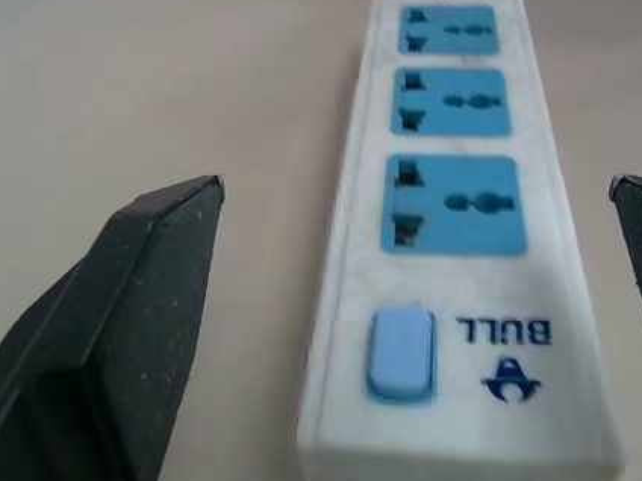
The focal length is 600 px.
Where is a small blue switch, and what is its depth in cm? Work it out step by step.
Location: (400, 363)
Opposite edges: (401, 307), (401, 403)
Apparent size = 403 - 307 = 96 px
Actual size: about 1.7 cm
Depth = focal length * actual size / apparent size = 600 * 1.7 / 96 = 10.6 cm
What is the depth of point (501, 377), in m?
0.10
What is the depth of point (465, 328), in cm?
11.0
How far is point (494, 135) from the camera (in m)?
0.16
